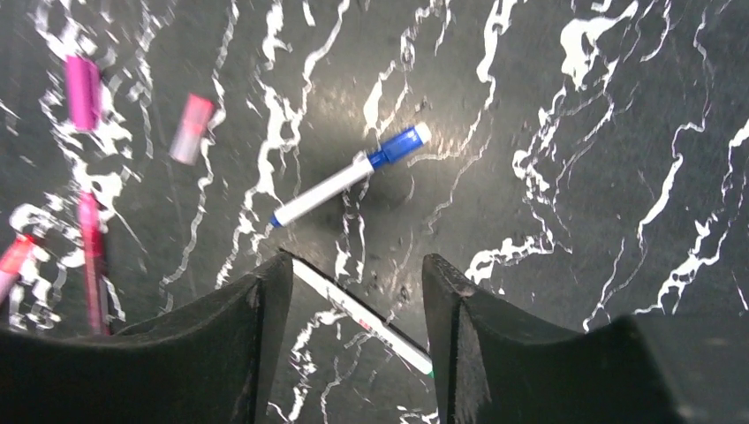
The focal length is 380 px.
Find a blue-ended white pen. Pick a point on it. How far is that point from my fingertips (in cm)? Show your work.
Where the fingertips would meet: at (354, 261), depth ≈ 14.9 cm
Blue-ended white pen: at (414, 137), depth ≈ 22.5 cm
Forward = object depth − fingertip depth = 22.5 − 14.9 = 7.6 cm
Right of the fingertips ≈ 3.1 cm
Down from the fingertips ≈ -6.4 cm
Total distance = √(forward² + right² + down²) = √(7.6² + 3.1² + (-6.4)²) = 10.4 cm
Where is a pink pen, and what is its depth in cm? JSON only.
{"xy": [87, 203], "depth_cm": 23.3}
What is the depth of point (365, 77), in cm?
22.9
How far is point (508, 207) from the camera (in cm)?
24.7
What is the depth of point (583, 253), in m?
0.255
